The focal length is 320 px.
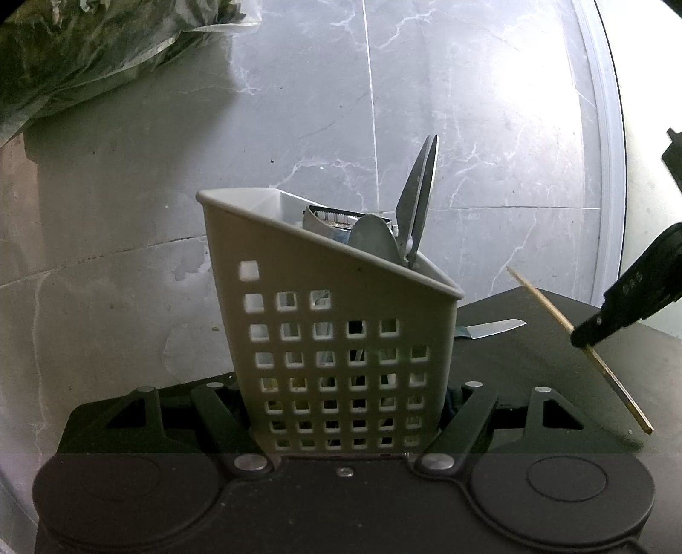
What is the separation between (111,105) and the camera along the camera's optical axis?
0.188 metres

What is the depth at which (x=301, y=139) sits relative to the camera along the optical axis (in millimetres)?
286

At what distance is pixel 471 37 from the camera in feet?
1.137

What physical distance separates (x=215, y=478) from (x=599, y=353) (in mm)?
392

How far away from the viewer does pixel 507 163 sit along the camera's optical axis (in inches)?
17.06

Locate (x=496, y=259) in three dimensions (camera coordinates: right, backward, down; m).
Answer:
(0.229, -0.466, -0.049)

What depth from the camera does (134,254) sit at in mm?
239

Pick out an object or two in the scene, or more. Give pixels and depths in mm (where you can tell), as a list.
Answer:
- grey marble floor (128, 191): 222 mm
- chopsticks (603, 368)
- knife blade (489, 328): 370 mm
- white perforated utensil caddy (336, 340)

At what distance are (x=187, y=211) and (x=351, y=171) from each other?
0.558ft

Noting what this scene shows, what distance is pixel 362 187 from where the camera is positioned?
1.083 ft

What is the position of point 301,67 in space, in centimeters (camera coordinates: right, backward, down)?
(-5.0, -26.2, -22.5)

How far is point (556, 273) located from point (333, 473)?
2.300ft

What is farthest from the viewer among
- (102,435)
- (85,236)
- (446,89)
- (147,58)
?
(446,89)

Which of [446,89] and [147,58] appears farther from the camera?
[446,89]

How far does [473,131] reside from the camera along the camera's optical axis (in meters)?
0.385

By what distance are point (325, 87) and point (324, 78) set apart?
11 millimetres

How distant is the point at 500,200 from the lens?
44.1 centimetres

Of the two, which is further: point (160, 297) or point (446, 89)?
point (446, 89)
